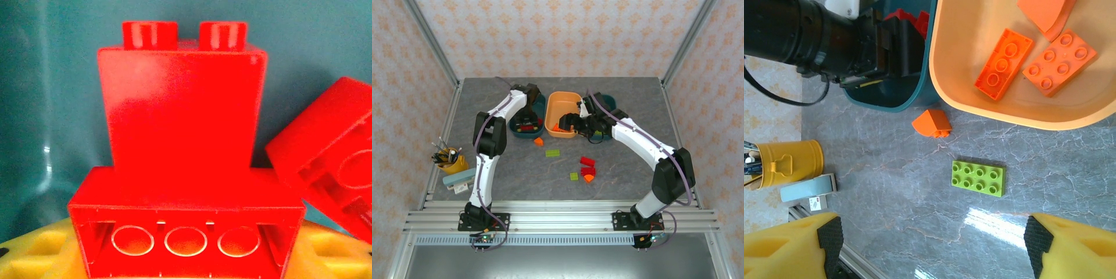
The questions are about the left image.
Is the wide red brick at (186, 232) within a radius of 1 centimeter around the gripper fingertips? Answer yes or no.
No.

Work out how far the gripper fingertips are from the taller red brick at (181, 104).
Estimated at 60 millimeters.

